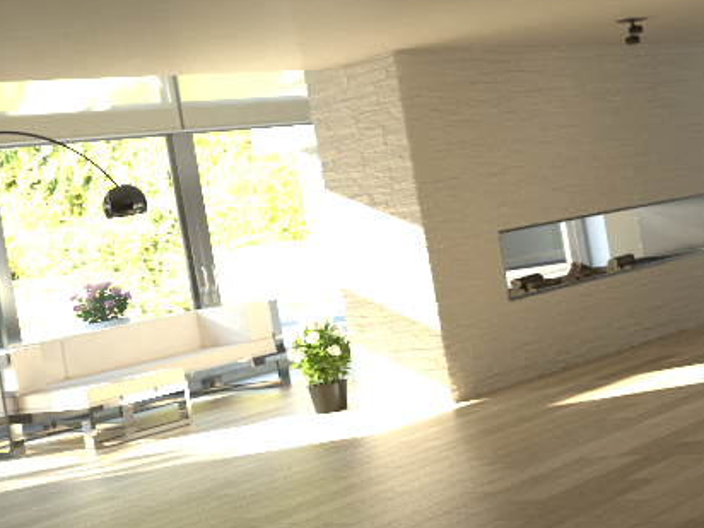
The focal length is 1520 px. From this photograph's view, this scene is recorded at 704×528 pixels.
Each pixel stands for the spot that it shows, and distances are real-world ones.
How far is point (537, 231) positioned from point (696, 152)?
5.74 meters

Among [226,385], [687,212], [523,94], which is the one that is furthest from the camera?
[226,385]

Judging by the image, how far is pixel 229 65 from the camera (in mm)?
7773

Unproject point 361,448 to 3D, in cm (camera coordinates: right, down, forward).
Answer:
(5, 86, 717)

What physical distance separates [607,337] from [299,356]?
1978 millimetres

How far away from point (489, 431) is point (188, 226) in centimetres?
587

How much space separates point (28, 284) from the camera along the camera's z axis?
1129cm

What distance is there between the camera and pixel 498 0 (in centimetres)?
697

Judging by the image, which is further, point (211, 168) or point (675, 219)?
point (211, 168)

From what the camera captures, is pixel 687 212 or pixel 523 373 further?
pixel 687 212

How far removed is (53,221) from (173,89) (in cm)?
160

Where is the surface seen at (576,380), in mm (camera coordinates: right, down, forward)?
(1243, 643, 8328)

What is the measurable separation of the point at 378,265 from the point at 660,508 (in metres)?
4.05

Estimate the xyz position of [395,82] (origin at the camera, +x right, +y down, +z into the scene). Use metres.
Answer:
(0.24, -0.99, 8.26)

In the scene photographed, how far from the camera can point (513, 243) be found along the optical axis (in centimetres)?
1585

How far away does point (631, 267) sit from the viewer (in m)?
10.2

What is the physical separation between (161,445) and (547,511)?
4329 mm

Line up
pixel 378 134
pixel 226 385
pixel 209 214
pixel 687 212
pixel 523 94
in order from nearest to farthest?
pixel 378 134
pixel 523 94
pixel 687 212
pixel 226 385
pixel 209 214

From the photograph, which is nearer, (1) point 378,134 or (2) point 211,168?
(1) point 378,134

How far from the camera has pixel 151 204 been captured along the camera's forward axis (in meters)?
12.2

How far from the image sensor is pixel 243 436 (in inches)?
336

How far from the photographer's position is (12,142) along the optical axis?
36.9 feet

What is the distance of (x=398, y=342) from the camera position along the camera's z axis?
8485mm
